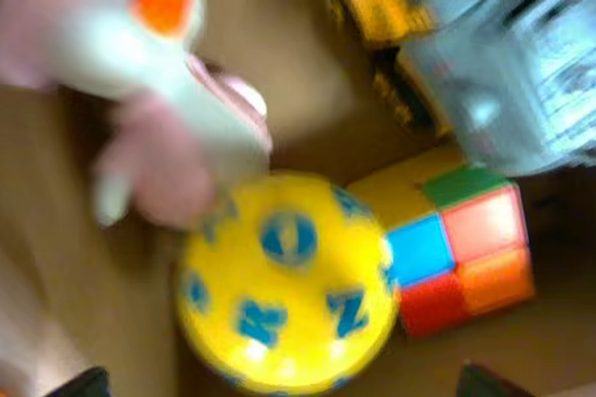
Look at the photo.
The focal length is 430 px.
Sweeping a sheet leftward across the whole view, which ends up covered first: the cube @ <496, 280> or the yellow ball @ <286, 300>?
the cube
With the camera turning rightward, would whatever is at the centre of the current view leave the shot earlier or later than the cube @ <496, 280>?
earlier
